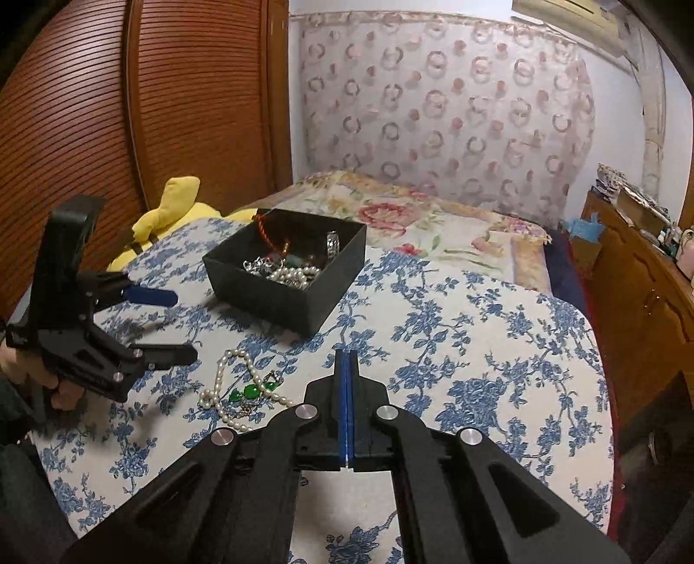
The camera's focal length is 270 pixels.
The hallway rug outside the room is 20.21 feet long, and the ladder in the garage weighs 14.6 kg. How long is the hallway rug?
The hallway rug is 20.21 feet long.
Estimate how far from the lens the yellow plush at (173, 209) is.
approx. 23.2 in
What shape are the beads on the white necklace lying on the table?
Round
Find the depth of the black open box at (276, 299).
approx. 8.7 in
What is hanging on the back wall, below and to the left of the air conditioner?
A curtain
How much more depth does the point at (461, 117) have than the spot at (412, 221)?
approx. 15.6 in
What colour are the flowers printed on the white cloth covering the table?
Blue
